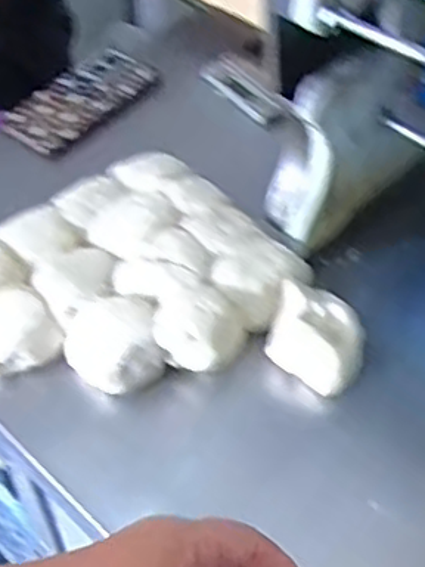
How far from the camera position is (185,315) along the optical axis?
0.66 m

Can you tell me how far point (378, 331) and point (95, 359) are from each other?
237 millimetres

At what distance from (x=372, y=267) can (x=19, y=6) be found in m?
0.69

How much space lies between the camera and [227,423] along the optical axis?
0.70 meters

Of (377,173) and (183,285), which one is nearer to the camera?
(183,285)

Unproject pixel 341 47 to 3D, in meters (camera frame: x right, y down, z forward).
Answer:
(0.091, -0.165, 0.624)

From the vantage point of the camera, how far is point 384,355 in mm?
710

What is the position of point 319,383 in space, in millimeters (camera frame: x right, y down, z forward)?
(82, 77, 660)

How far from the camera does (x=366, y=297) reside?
0.74 m

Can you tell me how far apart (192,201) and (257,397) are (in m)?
0.18

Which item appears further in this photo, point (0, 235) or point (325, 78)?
point (0, 235)

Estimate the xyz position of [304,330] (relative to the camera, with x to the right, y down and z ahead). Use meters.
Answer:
(0.071, 0.037, 0.671)

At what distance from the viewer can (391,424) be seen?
70.0cm

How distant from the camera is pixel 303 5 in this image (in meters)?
0.56

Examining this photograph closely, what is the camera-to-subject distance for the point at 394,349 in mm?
714

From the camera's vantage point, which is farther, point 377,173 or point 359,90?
point 377,173

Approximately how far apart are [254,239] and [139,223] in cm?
9.8

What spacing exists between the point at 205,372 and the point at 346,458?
136 mm

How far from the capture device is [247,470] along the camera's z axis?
712mm

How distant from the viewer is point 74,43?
50.24 inches

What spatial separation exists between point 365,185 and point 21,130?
36.2 centimetres
